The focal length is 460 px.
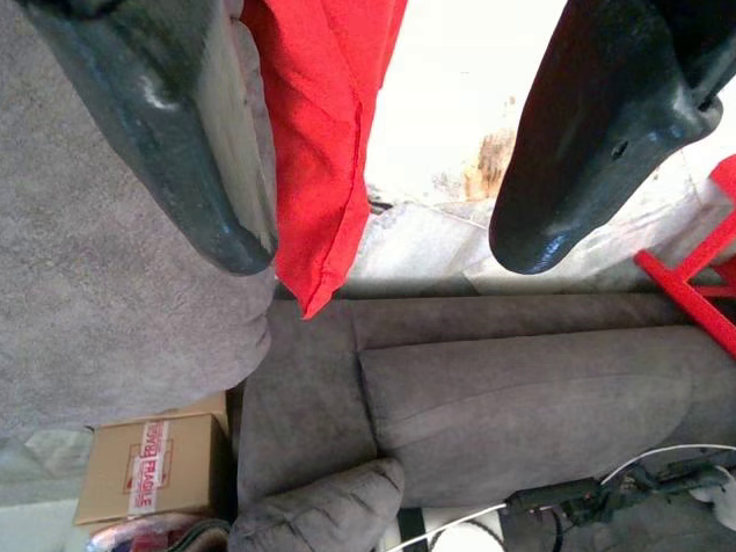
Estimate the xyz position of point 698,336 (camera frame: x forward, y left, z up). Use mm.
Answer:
(1060, -770, -142)

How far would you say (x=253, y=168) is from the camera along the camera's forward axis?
8.5 cm

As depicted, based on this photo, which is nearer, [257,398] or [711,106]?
[711,106]

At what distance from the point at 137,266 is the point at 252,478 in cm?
63.9

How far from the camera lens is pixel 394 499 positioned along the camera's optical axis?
75.0 centimetres

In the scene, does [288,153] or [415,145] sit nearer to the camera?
[288,153]

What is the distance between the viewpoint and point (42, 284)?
190 millimetres

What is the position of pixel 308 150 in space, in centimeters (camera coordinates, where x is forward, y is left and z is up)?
(33.4, 4.3, 9.1)

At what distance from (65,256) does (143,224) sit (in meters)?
0.033

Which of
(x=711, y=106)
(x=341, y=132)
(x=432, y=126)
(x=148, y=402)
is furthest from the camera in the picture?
(x=432, y=126)

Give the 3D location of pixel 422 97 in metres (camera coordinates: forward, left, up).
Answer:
(0.775, -0.092, 0.301)

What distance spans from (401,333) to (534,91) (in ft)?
2.975

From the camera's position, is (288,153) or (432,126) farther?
(432,126)

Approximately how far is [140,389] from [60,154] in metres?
0.132

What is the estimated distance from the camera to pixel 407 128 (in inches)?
32.09

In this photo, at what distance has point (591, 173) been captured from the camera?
0.214ft

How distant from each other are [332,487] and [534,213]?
0.724 m

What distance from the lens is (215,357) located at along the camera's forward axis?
0.848 ft

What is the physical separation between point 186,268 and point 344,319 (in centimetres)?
76.2

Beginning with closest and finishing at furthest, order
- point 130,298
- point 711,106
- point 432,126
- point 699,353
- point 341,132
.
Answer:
point 711,106 < point 130,298 < point 341,132 < point 432,126 < point 699,353

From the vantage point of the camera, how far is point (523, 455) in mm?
902

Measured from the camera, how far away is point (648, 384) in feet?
3.147

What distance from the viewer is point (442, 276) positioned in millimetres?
1149
